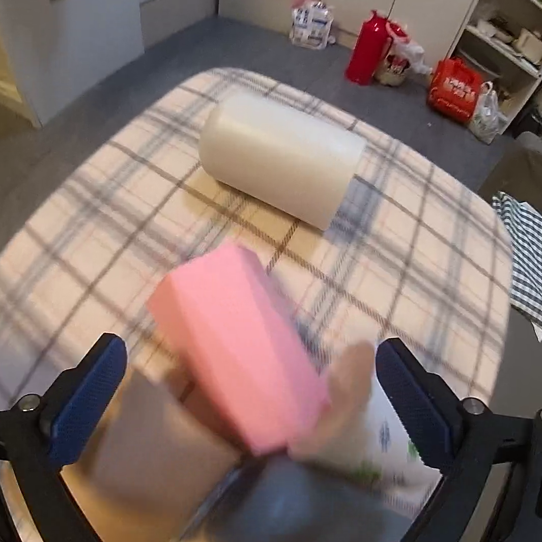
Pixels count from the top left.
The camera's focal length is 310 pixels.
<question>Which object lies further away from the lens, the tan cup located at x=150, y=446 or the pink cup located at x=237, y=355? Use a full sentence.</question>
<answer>Between the tan cup located at x=150, y=446 and the pink cup located at x=237, y=355, the greater distance from the camera belongs to the pink cup.</answer>
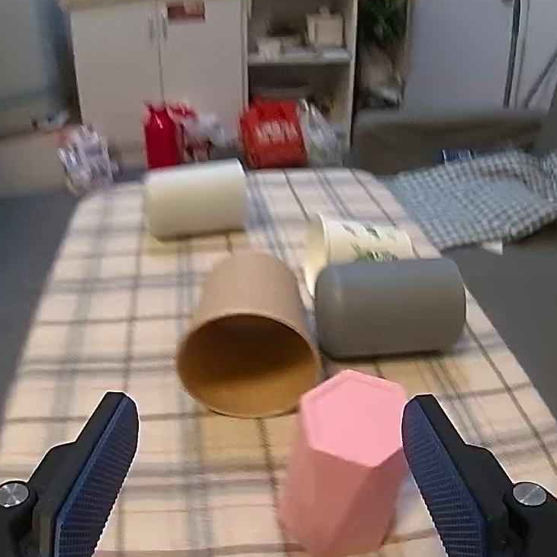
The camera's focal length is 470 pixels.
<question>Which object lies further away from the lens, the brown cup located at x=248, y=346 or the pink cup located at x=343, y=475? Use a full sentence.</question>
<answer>Between the brown cup located at x=248, y=346 and the pink cup located at x=343, y=475, the greater distance from the camera belongs to the brown cup.</answer>
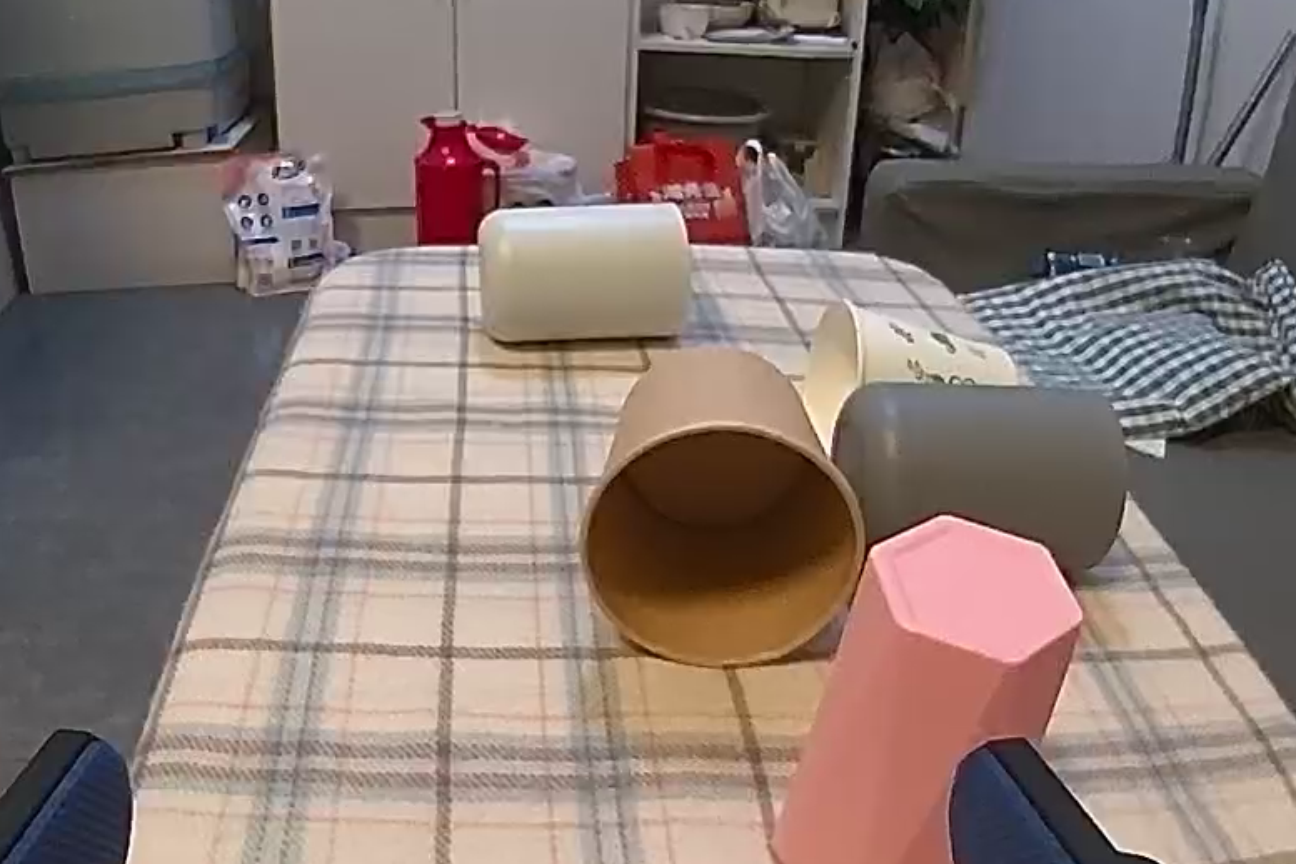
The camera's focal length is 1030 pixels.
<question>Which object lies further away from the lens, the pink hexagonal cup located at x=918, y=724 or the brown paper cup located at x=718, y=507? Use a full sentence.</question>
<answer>Between the pink hexagonal cup located at x=918, y=724 and the brown paper cup located at x=718, y=507, the greater distance from the camera belongs to the brown paper cup.</answer>
